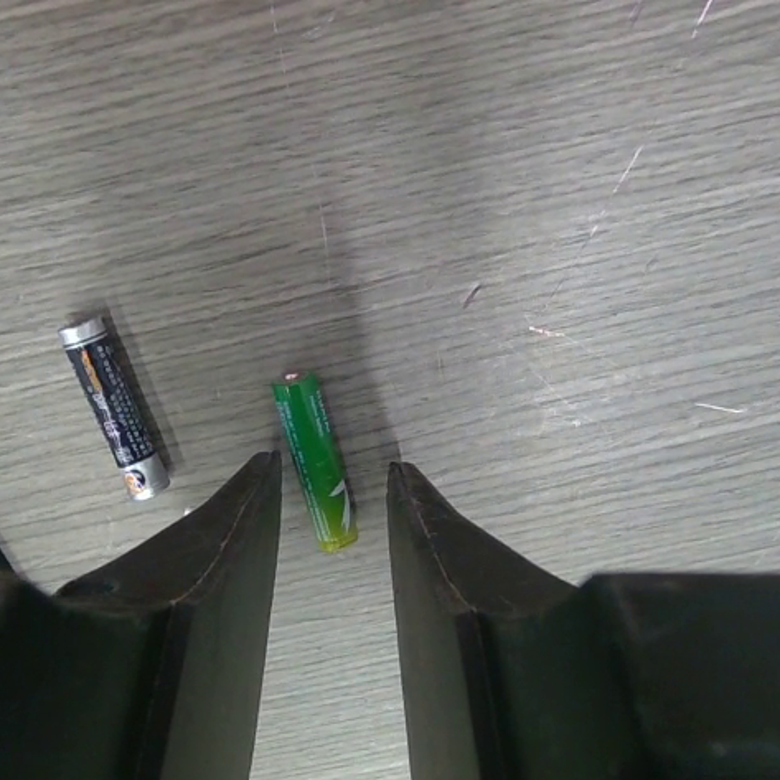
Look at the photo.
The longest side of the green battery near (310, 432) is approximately 4.3 centimeters.
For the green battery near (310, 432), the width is 1.1 centimeters.
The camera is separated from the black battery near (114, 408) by 14.1 centimeters.
